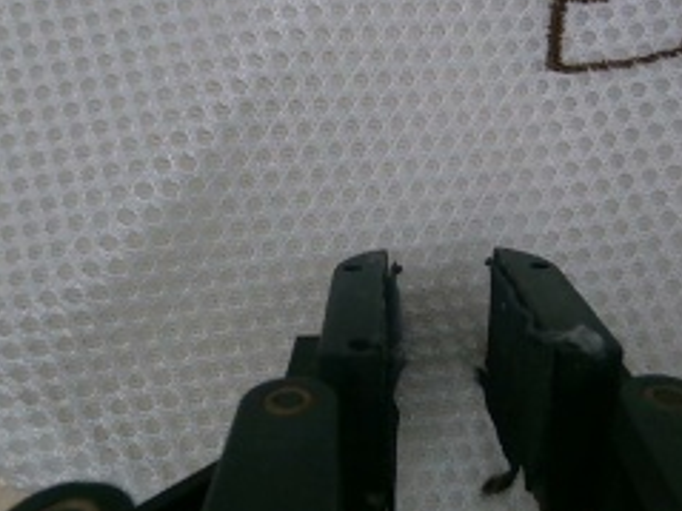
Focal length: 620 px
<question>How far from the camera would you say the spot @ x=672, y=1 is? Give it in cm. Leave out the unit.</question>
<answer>12.8</answer>
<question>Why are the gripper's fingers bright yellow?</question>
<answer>The gripper's fingers are not bright yellow; they are black.</answer>
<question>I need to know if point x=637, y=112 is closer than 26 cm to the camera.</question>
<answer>Yes</answer>
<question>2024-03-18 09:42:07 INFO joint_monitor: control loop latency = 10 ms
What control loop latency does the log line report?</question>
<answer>10 ms</answer>
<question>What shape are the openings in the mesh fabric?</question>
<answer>The openings in the mesh are roughly round.</answer>
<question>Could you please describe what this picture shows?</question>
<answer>The picture shows two dark gripper fingers held apart over a pale mesh fabric, with part of a dark brown stitched outline visible in the upper right corner.</answer>
